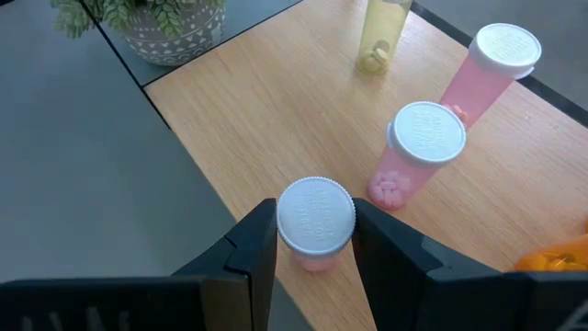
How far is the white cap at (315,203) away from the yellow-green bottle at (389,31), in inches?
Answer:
4.9 in
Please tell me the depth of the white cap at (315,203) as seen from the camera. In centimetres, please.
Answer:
9.8 cm
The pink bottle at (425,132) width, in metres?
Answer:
0.025 m
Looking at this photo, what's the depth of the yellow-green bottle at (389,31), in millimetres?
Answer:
169 mm
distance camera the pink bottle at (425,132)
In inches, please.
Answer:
4.3 in
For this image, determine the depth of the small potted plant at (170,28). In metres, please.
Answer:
0.199 m
